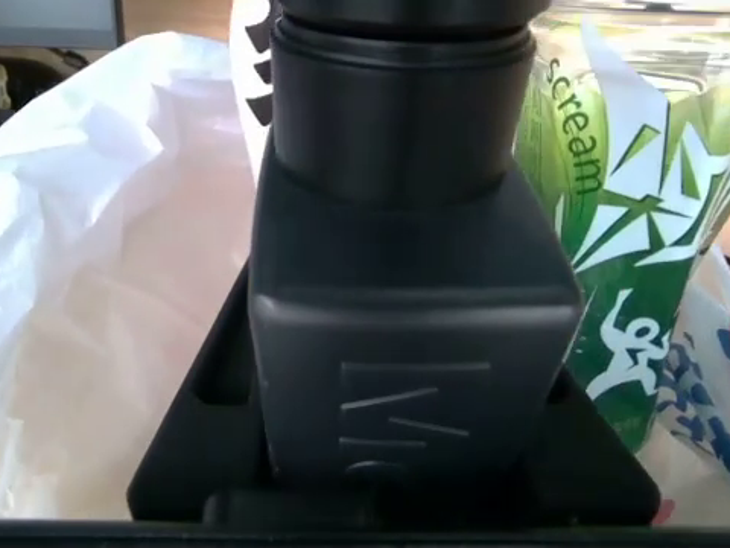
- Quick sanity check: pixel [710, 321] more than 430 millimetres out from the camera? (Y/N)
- N
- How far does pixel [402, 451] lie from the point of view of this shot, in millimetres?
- 67 millimetres
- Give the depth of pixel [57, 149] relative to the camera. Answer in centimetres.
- 13.4 centimetres
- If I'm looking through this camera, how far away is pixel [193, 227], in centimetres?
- 17.7 centimetres
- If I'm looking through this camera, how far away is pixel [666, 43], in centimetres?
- 11.3 centimetres
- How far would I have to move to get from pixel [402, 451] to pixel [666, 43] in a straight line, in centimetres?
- 10.7 centimetres
